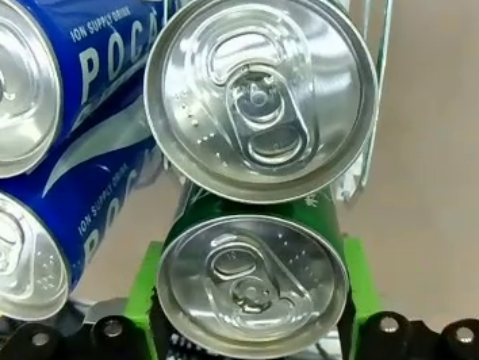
Measure the width of the green can at pixel (252, 278) from the image. -> It's about 45 millimetres across.
Along the viewing direction, how far away is the green can at pixel (252, 278)? -> Close to 112 millimetres.
Please give distance of the blue can at pixel (16, 240) from the green can at pixel (252, 278). -> My estimate is 68 millimetres.
How far is the blue can at pixel (16, 240) from me, looking through this camera? -> It's roughly 124 millimetres from the lens.
